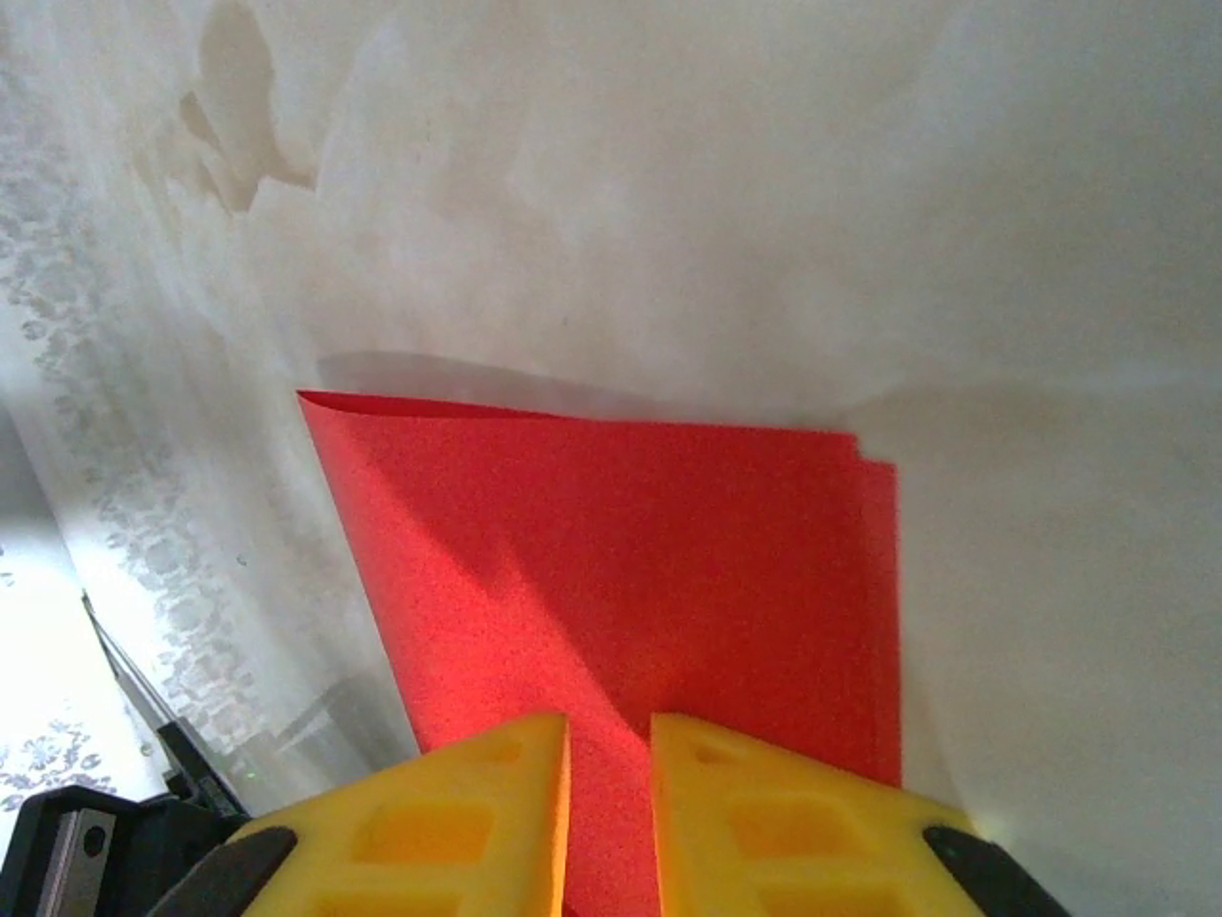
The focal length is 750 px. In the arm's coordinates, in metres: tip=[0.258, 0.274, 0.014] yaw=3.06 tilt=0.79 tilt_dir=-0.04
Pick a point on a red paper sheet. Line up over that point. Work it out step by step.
Red paper sheet: pixel (600, 572)
Spot straight below the gripper: (627, 741)
Error right in the picture ≈ -0.005 m
Error up in the picture ≈ 0.024 m
Picture right, in the arm's axes = (cos(yaw), sin(yaw)) = (cos(3.06), sin(3.06)) = (-0.997, 0.082)
Picture up, in the arm's axes = (-sin(yaw), cos(yaw)) = (-0.082, -0.997)
Move = error right × picture right + error up × picture up = -0.005 × (-0.997, 0.082) + 0.024 × (-0.082, -0.997) = (0.003, -0.024) m
Goal = tip + move = (0.258, 0.274) + (0.003, -0.024) = (0.261, 0.250) m
Distance to move = √(0.003² + (-0.024)²) = 0.024 m
Lined up to begin with (within 0.02 m)? 0.024 ≥ 0.02, so no
